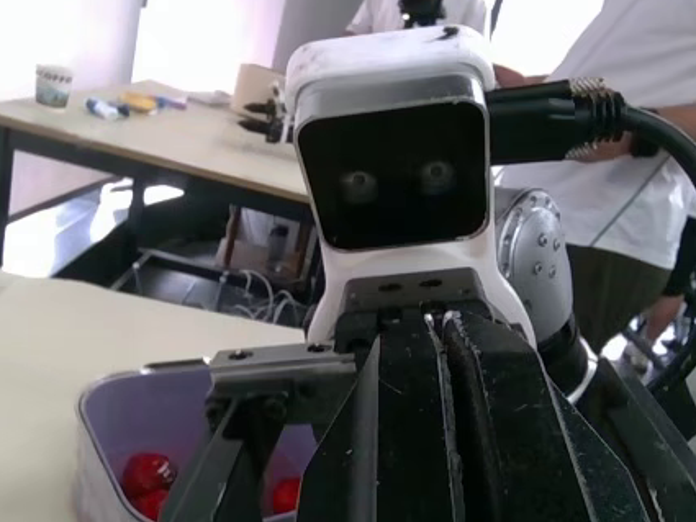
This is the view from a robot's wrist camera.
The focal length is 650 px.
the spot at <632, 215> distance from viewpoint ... 98 cm
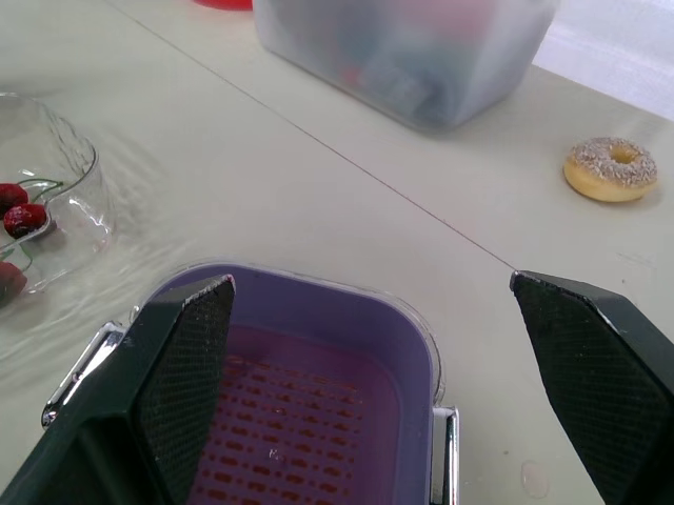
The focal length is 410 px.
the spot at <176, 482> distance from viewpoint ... 6 cm
